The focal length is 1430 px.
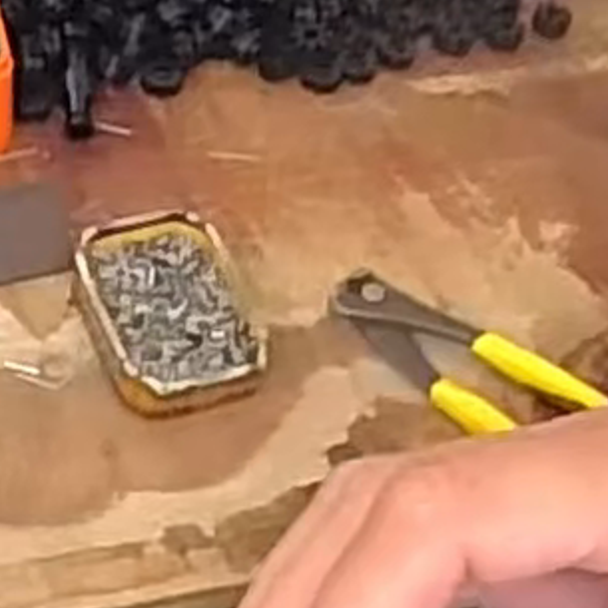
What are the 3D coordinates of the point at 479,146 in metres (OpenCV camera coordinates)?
(0.080, -0.072, 0.668)

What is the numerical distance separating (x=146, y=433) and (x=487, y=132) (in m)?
0.24

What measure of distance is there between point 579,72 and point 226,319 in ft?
0.81

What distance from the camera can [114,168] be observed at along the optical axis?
628 millimetres

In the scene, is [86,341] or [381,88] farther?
[381,88]

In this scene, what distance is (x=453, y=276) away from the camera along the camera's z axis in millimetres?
608

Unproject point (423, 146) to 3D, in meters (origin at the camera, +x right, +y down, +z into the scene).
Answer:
(0.054, -0.072, 0.665)

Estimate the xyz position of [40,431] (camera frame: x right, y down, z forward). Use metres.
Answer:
(-0.098, 0.048, 0.526)

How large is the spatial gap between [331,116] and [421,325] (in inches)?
5.26

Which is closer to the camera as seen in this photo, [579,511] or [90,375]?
[579,511]

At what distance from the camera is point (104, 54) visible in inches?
26.07

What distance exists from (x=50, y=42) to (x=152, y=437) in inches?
8.48

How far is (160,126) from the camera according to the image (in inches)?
25.66

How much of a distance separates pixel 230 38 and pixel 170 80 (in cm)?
3.7

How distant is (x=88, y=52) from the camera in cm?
66.0

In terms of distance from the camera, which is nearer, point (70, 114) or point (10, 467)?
point (10, 467)

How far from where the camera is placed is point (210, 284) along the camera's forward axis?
22.56 inches

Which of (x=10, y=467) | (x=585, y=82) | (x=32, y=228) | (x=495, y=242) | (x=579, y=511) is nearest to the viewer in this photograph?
(x=579, y=511)

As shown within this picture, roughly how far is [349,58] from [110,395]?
0.23 meters

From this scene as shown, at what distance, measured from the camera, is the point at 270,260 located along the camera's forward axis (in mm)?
604

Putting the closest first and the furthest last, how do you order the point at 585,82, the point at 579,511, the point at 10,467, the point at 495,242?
the point at 579,511
the point at 10,467
the point at 495,242
the point at 585,82

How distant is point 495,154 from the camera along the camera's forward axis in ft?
2.19

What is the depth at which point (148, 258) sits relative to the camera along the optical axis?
0.57 meters
